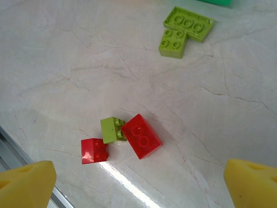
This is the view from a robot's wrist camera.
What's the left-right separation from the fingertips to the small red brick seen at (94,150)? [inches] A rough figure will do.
left: 2 in
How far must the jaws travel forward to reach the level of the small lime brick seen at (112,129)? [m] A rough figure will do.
0.11 m
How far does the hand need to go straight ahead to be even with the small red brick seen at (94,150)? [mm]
103 mm
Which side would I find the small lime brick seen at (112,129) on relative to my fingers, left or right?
left
